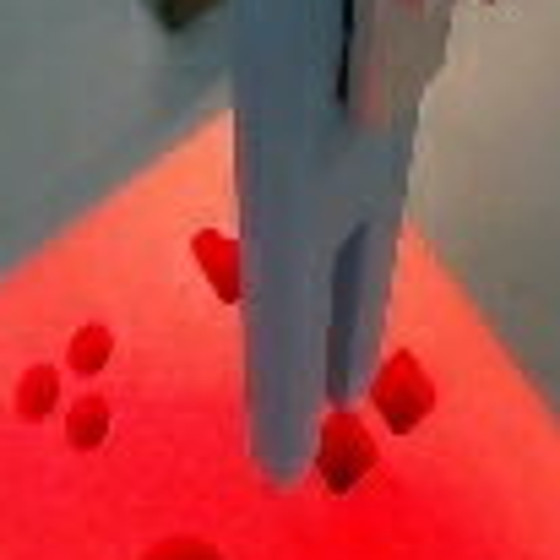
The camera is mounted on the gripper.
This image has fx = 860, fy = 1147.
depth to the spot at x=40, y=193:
38.1 cm
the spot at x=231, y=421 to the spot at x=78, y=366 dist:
5.8 cm
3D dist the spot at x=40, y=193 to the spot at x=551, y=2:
25.4 cm
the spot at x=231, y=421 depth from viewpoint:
27.9 cm
